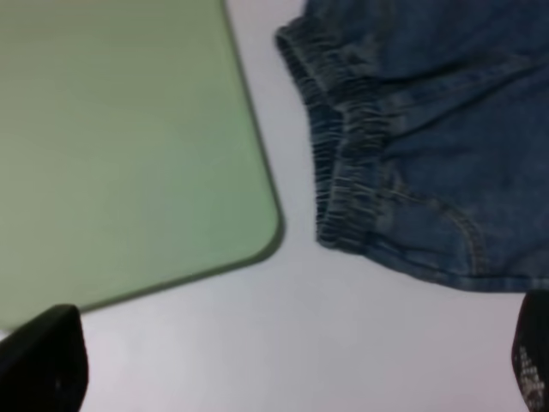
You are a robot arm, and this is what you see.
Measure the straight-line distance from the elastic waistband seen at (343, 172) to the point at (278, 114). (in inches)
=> Approx. 3.3 in
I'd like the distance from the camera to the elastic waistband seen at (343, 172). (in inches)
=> Approx. 17.0 in
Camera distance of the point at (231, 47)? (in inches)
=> Approx. 19.6 in
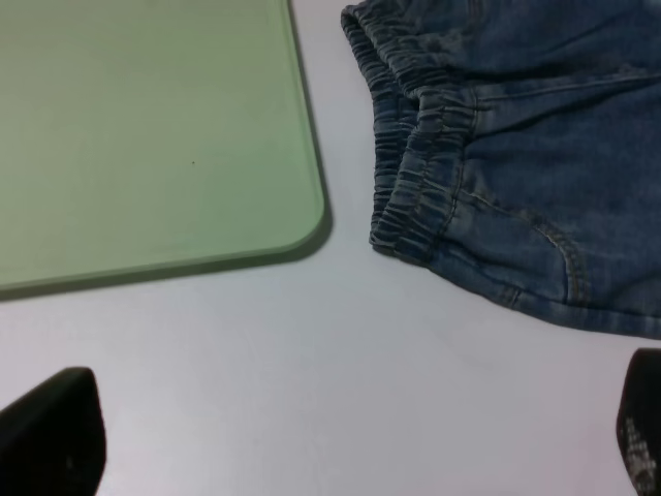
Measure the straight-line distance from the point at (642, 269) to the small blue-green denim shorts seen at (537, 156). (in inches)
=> Approx. 3.7 in
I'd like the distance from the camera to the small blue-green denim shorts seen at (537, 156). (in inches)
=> Approx. 16.2 in
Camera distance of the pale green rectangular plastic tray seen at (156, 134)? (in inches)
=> Approx. 17.8 in
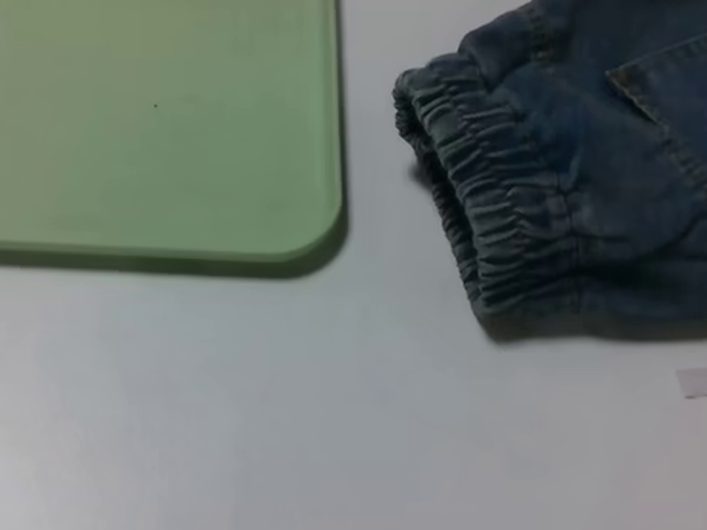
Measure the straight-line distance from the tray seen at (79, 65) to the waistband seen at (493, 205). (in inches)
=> Approx. 8.2 in
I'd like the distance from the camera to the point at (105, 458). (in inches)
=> Approx. 13.7 in
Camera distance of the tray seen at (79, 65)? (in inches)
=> Approx. 17.3 in
